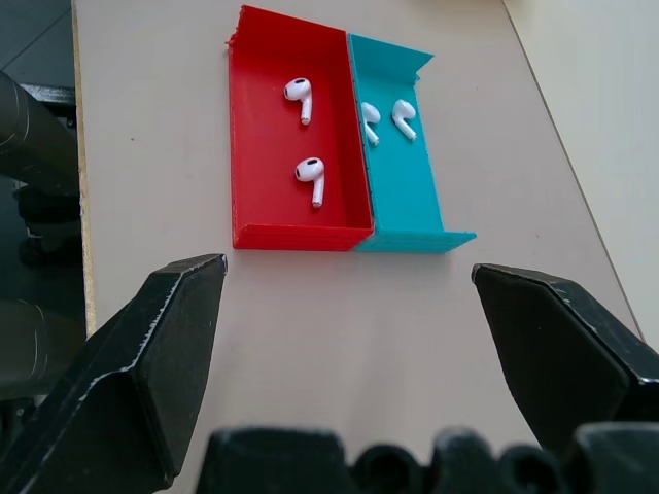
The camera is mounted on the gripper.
The distance between the camera and the earbuds located at <309, 170> comes out to 245 millimeters.
The estimated depth of the spot at pixel <214, 40> from the camera is 273 millimeters.
The spot at pixel <280, 212> has a depth from the camera of 239 millimeters.
Measured in 3D, the distance from the spot at pixel <193, 243> to the spot at pixel <372, 395> is 126 millimeters.
